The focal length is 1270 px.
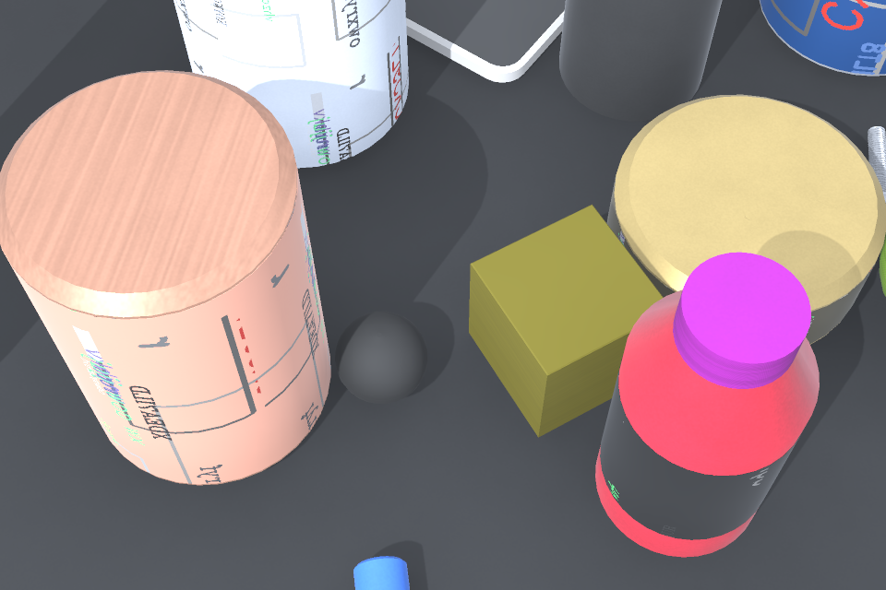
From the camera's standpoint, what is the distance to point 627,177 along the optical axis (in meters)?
0.400

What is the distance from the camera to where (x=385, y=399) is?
38.3 centimetres

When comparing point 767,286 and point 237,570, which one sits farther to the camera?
point 237,570

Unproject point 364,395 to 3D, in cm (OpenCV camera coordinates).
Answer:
(-2.4, 3.1, 38.3)

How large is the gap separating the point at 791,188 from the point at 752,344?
0.121m

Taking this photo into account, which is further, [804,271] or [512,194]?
[512,194]

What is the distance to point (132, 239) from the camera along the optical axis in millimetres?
298

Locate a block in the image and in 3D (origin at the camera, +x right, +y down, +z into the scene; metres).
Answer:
(558, 315), at (0.033, 0.006, 0.365)

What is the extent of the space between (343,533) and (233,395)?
6.5 cm

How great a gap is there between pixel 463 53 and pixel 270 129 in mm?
162

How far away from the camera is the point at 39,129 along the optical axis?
1.034ft

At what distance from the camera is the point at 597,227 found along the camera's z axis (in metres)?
0.380

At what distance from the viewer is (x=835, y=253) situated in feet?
1.260

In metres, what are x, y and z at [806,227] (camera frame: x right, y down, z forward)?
(0.111, -0.021, 0.389)

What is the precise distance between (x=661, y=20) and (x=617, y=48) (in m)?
0.020

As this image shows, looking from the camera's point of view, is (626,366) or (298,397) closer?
(626,366)

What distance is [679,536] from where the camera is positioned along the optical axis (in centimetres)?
35.8

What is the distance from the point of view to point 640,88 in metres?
0.437
